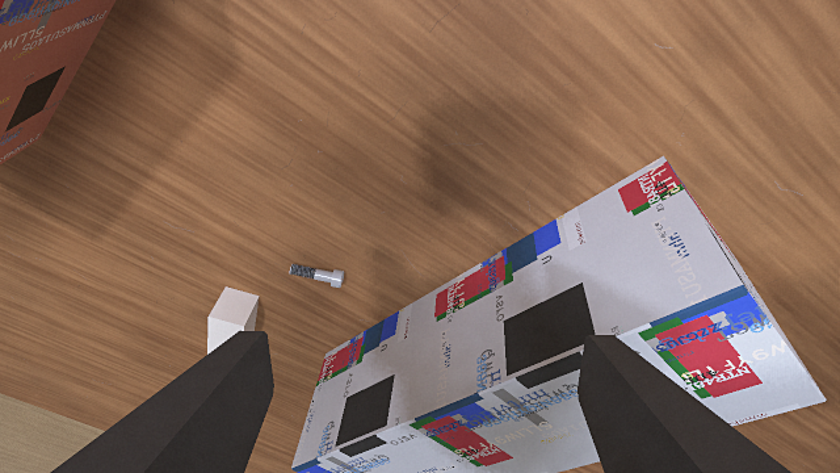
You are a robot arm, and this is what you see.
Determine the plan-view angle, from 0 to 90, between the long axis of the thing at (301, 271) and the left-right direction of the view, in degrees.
11
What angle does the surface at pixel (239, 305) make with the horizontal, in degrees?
90
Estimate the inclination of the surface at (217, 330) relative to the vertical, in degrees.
90
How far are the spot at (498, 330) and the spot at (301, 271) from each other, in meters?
0.108
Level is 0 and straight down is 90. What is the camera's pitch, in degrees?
50
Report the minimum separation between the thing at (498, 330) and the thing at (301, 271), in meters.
0.036
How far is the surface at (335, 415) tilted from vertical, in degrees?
0
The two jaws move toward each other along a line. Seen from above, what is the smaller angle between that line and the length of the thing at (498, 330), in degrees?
44
